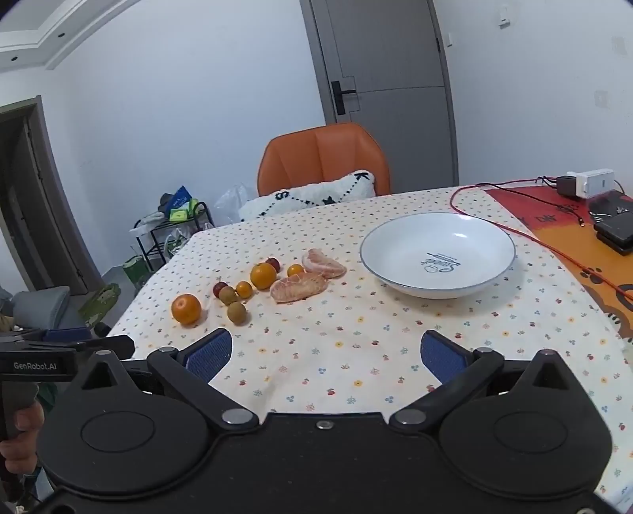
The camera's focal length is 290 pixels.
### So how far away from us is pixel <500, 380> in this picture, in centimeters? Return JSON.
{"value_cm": 8}

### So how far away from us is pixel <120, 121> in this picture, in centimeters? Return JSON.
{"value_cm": 178}

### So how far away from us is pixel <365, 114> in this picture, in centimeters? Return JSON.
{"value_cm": 180}

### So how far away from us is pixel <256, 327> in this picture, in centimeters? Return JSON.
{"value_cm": 35}

